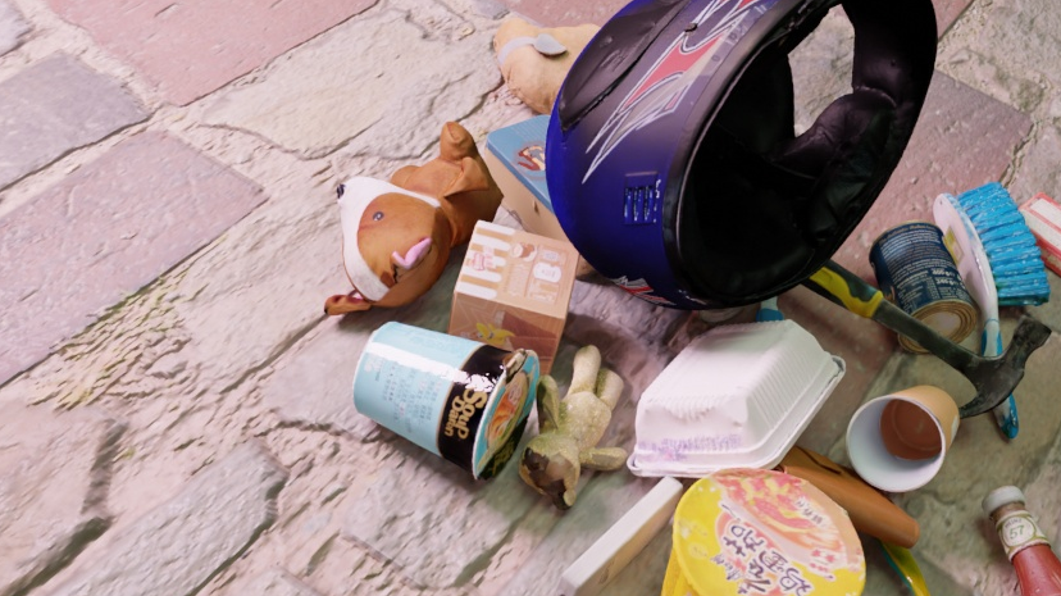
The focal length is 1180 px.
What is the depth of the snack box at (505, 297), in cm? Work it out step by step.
Endpoints: (527, 231), (493, 346)
Actual size ≈ 10.3 cm
Apparent size = √((527 − 493)² + (346 − 231)²) = 120 px
Depth = focal length × actual size / apparent size = 1180 × 10.3 / 120 = 101.3 cm
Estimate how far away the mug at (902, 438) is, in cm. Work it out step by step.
Endpoints: (844, 437), (954, 437)
Actual size ≈ 9.1 cm
Apparent size = 954 − 844 = 110 px
Depth = focal length × actual size / apparent size = 1180 × 9.1 / 110 = 97.6 cm
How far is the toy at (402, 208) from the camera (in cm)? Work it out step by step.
Endpoints: (325, 302), (501, 200)
Actual size ≈ 17.7 cm
Apparent size = √((501 − 325)² + (302 − 200)²) = 203 px
Depth = focal length × actual size / apparent size = 1180 × 17.7 / 203 = 102.9 cm
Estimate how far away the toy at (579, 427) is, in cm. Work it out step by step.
Endpoints: (575, 353), (575, 500)
Actual size ≈ 11.9 cm
Apparent size = 500 − 353 = 147 px
Depth = focal length × actual size / apparent size = 1180 × 11.9 / 147 = 95.5 cm
